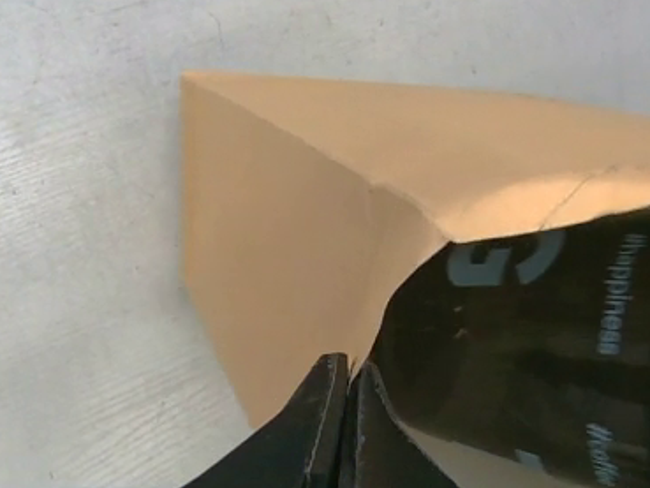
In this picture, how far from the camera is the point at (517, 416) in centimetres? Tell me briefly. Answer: Depth: 19.7 centimeters.
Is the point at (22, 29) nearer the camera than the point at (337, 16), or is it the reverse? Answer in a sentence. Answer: The point at (22, 29) is nearer the lens.
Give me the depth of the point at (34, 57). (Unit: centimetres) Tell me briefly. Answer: 37.1 centimeters, roughly.
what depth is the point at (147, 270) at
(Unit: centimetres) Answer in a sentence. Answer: The depth is 38.9 centimeters.
